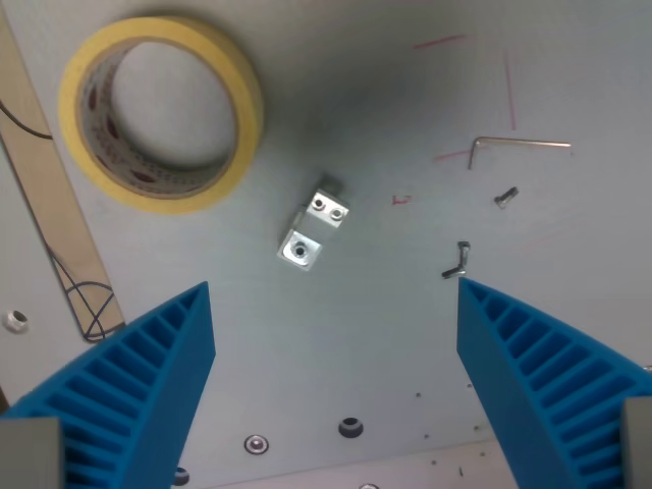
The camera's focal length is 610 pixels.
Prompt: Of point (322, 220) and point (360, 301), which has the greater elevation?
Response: point (322, 220)

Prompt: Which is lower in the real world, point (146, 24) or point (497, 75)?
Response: point (497, 75)

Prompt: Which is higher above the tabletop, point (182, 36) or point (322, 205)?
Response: point (182, 36)

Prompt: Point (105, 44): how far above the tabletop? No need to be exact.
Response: 2 in

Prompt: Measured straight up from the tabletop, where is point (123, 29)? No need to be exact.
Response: 2 in

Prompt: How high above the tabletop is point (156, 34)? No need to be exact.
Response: 2 in

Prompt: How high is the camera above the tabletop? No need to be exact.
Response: 14 in

